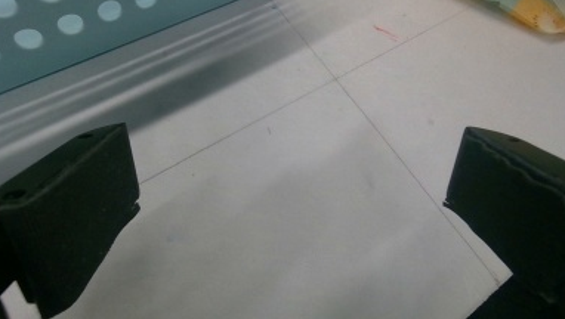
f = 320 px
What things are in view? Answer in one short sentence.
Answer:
Two black gripper fingers, a white surface with thin lines and a red mark, part of a blue container with round pale spots, and part of a yellow and orange item.
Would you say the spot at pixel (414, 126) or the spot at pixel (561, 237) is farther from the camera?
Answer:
the spot at pixel (414, 126)
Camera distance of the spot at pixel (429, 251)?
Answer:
13.0 centimeters
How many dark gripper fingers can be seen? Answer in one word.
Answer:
Two
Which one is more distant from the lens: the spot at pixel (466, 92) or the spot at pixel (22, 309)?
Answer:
the spot at pixel (466, 92)
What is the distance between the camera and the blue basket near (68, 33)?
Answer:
12.0 centimeters
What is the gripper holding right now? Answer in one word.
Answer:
Nothing
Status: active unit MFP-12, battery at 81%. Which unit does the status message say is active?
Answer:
Unit MFP-12
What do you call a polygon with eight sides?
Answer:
An octagon
